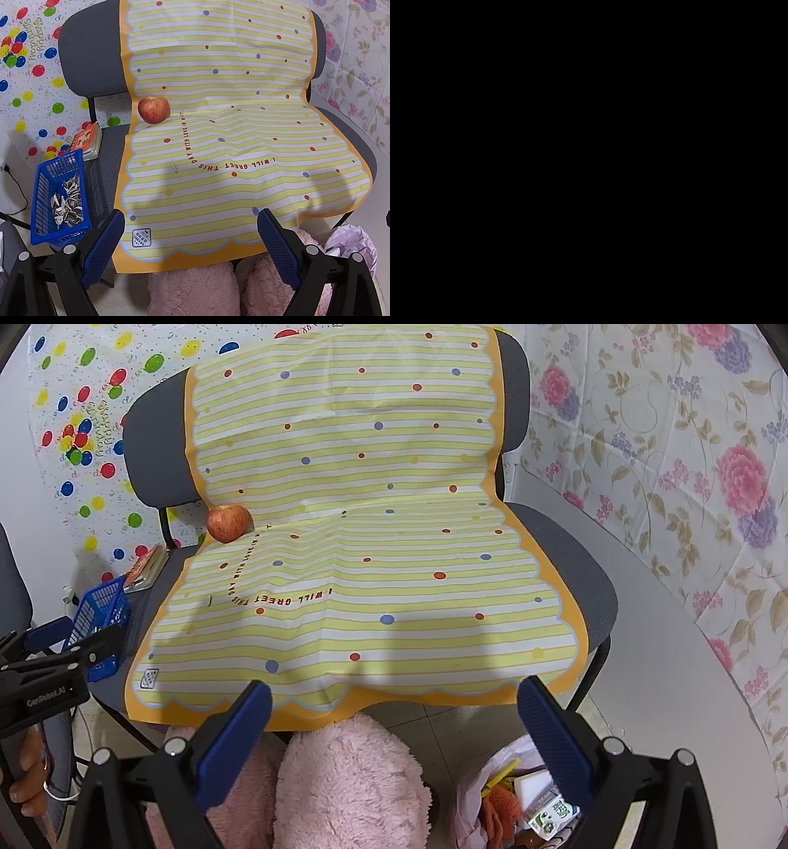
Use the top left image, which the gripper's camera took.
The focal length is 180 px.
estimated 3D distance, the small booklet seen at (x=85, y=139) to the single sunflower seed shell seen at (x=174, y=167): 23 centimetres
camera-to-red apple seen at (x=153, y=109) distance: 42 centimetres
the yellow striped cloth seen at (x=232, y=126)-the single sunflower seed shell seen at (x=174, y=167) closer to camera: the single sunflower seed shell
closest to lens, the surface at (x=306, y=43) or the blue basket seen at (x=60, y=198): the blue basket seen at (x=60, y=198)
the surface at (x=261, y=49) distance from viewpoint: 42 centimetres
